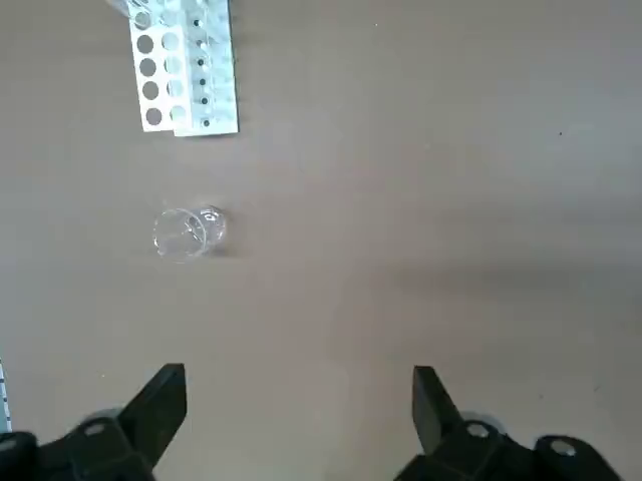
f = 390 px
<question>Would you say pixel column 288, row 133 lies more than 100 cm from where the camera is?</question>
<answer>Nope.</answer>
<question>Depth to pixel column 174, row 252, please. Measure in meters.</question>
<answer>0.641 m.</answer>
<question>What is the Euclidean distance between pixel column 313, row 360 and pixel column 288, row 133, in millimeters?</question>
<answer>367 mm.</answer>
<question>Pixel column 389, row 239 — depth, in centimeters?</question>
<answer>59.8 cm.</answer>
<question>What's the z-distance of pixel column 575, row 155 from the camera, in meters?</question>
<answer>0.547 m.</answer>
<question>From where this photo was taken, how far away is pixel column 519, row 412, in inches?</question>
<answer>24.6 in.</answer>
